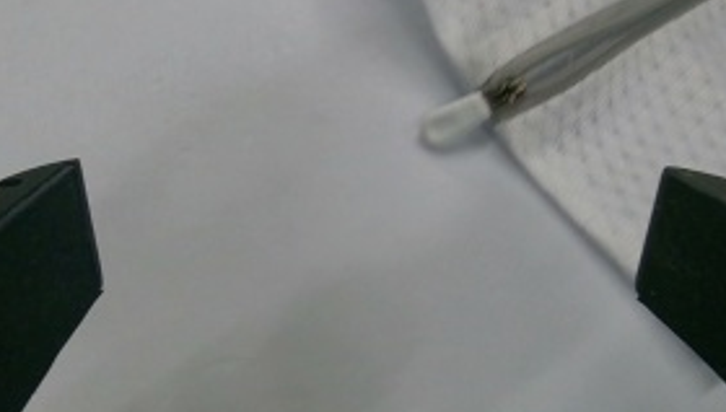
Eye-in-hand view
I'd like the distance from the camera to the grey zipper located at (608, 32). That's 7.2in.
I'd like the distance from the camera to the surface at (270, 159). That's 6.3in.
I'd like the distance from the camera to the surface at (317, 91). That's 6.7in.
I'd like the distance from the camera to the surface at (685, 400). That's 5.5in.
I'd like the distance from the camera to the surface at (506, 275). That's 5.9in.
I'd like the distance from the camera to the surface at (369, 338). That's 5.6in.
